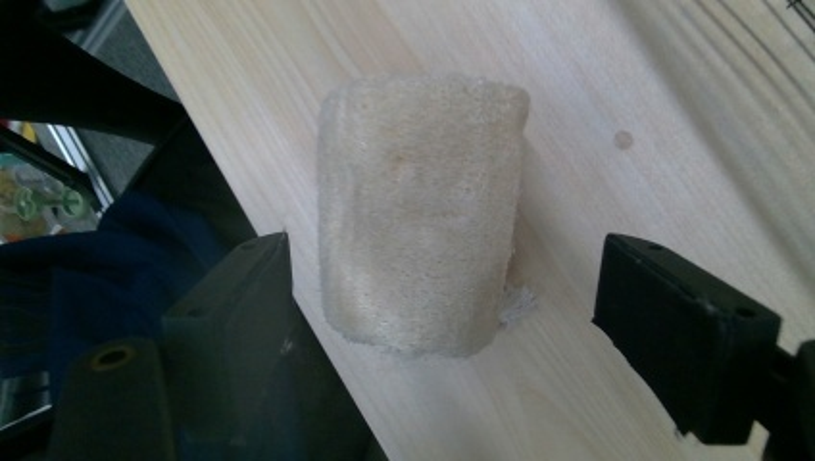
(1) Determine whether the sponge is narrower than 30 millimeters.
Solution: no
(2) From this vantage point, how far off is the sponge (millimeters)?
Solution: 112 millimeters
